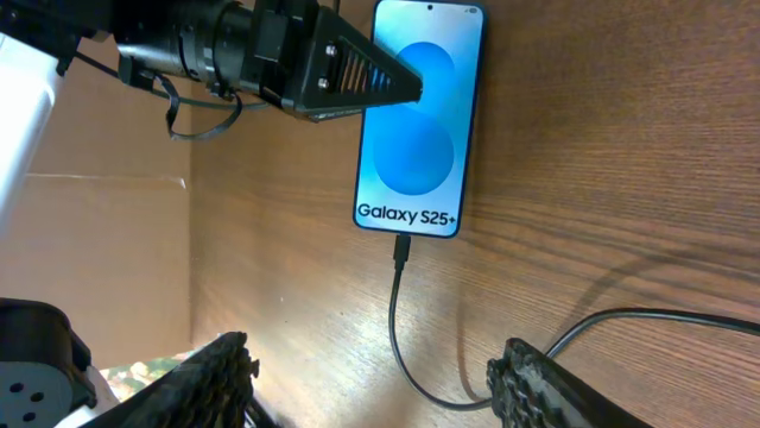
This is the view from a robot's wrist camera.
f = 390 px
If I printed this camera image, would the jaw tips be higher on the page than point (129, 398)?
Yes.
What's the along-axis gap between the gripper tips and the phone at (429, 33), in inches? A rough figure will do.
8 inches forward.
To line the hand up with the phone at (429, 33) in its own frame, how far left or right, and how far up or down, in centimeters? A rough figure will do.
You'd move 3 centimeters right and 7 centimeters up.
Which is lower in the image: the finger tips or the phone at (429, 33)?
The finger tips are lower in the image.
